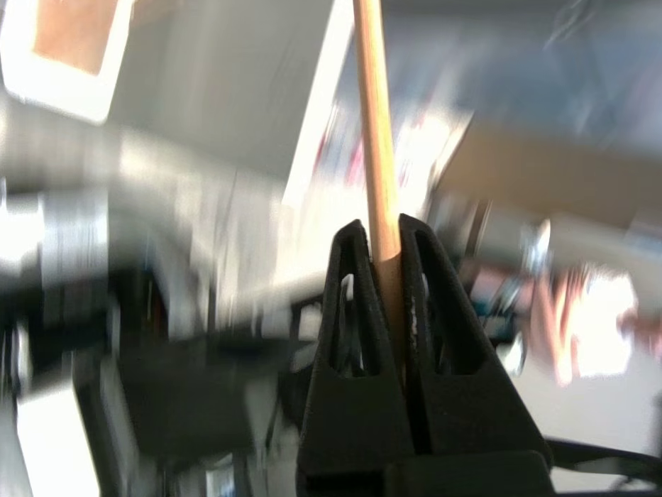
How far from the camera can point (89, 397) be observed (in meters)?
0.498

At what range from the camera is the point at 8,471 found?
0.437 m

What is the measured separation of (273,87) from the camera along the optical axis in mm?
354

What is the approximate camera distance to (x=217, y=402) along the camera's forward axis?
0.420 meters

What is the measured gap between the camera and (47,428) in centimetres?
46.2

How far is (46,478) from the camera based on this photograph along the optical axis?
455 millimetres

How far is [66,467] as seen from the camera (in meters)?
0.468

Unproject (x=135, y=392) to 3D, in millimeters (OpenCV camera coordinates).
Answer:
(-210, 155, 500)

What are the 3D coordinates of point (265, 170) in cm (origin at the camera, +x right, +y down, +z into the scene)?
(-5.0, -5.9, 35.5)

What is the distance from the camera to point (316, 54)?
33.0 centimetres

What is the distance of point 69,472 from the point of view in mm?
469
